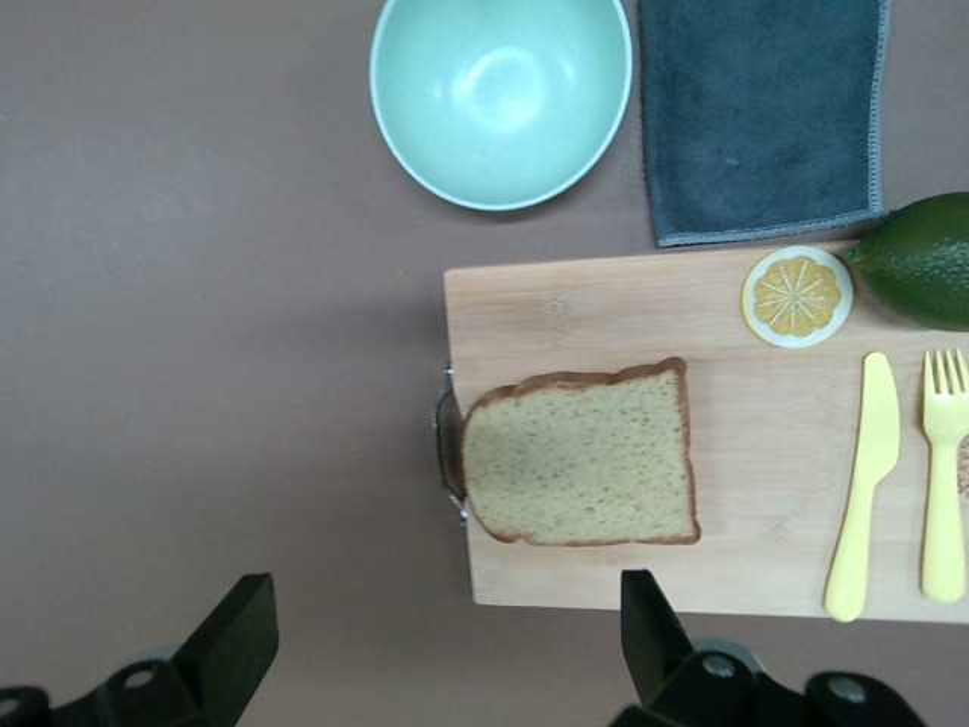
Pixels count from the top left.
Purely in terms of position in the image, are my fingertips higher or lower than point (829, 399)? lower
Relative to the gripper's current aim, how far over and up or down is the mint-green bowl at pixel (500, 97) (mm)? right: 20, then up: 193
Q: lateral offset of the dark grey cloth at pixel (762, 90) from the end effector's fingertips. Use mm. right: 162
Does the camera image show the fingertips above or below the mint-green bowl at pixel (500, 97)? below
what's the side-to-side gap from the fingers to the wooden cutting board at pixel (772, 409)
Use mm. right: 184
